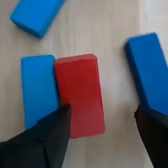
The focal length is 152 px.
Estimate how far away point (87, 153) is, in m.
0.114
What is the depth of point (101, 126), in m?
0.105
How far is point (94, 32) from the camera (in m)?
0.124
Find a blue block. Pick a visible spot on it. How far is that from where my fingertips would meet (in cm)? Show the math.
Where the fingertips would meet: pixel (103, 110), depth ≈ 10.9 cm
Blue block: pixel (38, 88), depth ≈ 10.2 cm
Forward = object depth - fingertip depth = 10.2 - 10.9 = -0.7 cm
Right of the fingertips ≈ -4.4 cm
Down from the fingertips ≈ -1.6 cm
Total distance = √(forward² + right² + down²) = √((-0.7)² + (-4.4)² + (-1.6)²) = 4.7 cm
